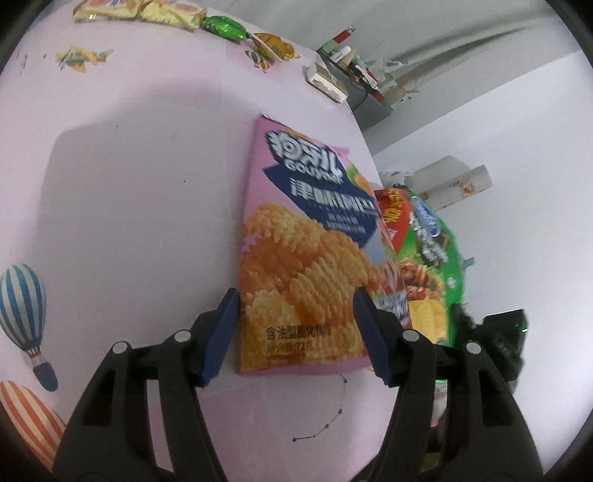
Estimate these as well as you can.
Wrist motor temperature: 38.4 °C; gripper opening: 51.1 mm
1. Judging from the image, how far is the point at x=296, y=205 from the pink crinkle-chip bag at x=307, y=259? Give it in cm.
4.0 centimeters.
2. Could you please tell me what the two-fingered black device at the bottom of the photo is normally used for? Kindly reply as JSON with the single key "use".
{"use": "gripping and picking up objects"}
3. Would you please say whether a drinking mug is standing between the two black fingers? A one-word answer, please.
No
4. Find the depth of the point at x=296, y=205. Give it in cm.
15.6 centimeters.
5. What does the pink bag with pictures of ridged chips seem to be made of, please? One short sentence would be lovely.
It seems to be made of thin plastic film.
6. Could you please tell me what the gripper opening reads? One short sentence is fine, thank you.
The gripper opening reads 51.1 mm.
